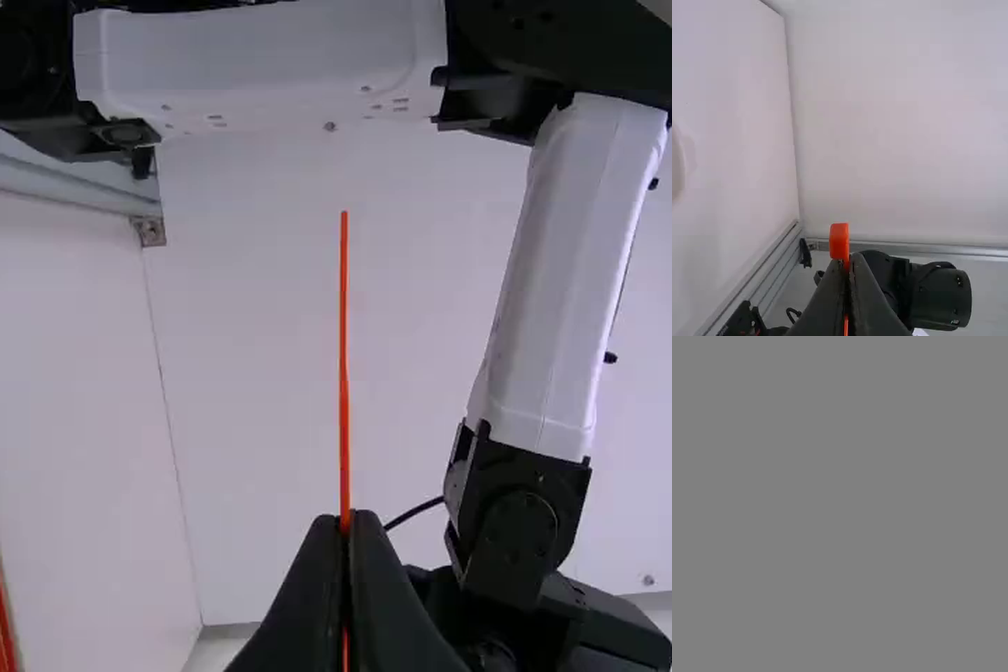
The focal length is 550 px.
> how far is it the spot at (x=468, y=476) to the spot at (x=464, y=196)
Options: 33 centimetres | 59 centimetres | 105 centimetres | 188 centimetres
59 centimetres
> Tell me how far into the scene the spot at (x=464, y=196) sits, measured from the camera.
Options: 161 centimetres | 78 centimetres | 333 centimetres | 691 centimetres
78 centimetres
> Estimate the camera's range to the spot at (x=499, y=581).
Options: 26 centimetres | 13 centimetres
26 centimetres
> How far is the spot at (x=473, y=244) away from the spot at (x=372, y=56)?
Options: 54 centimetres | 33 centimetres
54 centimetres
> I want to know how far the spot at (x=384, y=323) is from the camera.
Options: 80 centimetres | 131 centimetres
80 centimetres
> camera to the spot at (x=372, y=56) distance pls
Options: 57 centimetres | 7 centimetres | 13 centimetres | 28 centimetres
28 centimetres
